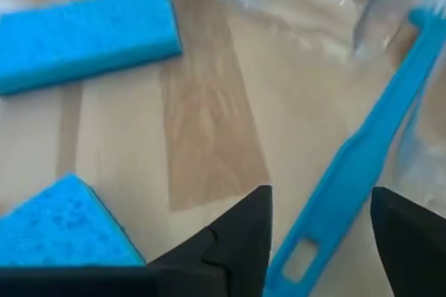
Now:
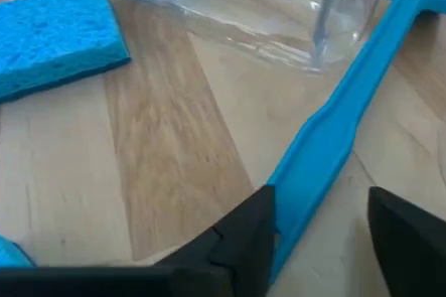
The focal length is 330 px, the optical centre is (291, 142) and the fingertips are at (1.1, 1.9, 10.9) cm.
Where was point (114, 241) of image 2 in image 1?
[158, 192]
